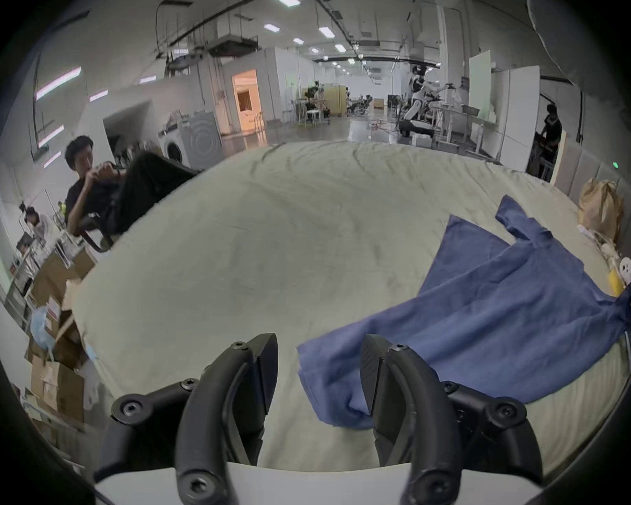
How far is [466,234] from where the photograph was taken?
0.916ft

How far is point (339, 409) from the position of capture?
13.2 cm

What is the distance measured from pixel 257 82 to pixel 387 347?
300.81 inches

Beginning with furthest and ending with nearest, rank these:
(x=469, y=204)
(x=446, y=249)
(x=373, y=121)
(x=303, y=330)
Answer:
(x=373, y=121)
(x=469, y=204)
(x=446, y=249)
(x=303, y=330)

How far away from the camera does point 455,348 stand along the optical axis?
0.157 meters

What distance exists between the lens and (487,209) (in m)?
0.349

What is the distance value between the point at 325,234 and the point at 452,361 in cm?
25.9

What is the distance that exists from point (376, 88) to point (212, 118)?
5.729 meters

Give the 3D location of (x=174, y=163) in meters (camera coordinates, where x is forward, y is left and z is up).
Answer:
(0.678, 0.635, 0.398)

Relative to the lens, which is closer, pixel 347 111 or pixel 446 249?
pixel 446 249

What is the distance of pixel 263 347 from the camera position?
0.291ft

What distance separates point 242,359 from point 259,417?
0.032 m

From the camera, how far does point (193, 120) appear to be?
1.605m

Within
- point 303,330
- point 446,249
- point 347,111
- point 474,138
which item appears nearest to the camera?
point 303,330

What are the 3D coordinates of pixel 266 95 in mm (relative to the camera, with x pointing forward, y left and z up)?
(5041, 1650, 5230)

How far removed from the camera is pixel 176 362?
17.6cm

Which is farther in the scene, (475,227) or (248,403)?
(475,227)

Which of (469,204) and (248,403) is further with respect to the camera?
(469,204)

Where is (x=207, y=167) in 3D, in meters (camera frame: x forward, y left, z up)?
(2.036, 1.336, 1.049)

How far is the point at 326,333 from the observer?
7.74 inches

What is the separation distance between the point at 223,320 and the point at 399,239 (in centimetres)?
28.4

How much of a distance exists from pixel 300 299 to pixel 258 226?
0.189 metres

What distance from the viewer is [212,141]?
1.979m
